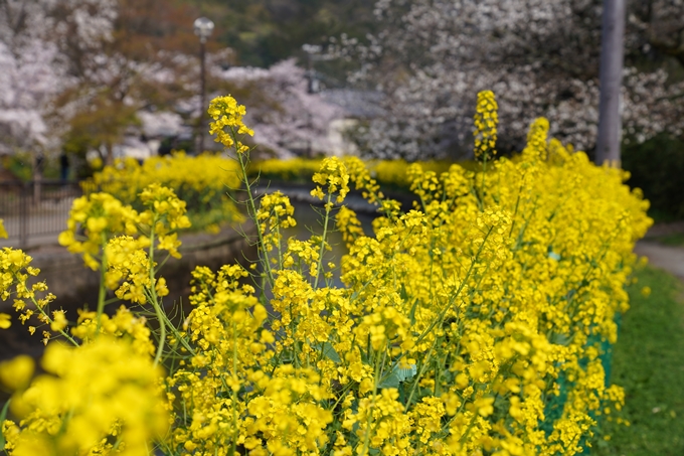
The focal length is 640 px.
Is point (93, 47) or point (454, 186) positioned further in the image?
point (93, 47)

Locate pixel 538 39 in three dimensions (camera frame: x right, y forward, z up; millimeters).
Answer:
(3831, 12531, 3664)

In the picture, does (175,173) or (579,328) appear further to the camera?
(175,173)

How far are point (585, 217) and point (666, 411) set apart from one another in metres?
1.93

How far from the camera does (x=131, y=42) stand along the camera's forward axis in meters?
22.7

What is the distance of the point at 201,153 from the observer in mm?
16219

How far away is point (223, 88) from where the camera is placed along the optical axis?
2498cm

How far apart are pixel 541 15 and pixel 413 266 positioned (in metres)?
10.3

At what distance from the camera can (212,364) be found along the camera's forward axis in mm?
2172

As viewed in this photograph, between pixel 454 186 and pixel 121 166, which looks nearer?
pixel 454 186

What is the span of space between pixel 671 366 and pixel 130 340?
6441 mm

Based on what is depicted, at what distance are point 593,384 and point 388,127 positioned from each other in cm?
1491

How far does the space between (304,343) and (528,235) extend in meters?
2.14

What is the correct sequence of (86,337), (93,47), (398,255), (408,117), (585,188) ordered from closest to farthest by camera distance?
(86,337)
(398,255)
(585,188)
(408,117)
(93,47)

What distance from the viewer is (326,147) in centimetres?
3766

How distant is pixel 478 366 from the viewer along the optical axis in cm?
150

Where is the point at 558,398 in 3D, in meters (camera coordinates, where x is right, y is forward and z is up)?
(1.36, 4.03, -1.07)

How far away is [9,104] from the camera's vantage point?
20641 millimetres

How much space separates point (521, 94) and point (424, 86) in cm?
221

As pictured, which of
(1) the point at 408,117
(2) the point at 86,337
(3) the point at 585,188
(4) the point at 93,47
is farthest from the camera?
(4) the point at 93,47

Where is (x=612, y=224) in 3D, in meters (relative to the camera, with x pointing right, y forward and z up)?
(1.90, 4.53, 0.02)

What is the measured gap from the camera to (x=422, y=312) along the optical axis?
258 centimetres

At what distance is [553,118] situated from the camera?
12570mm
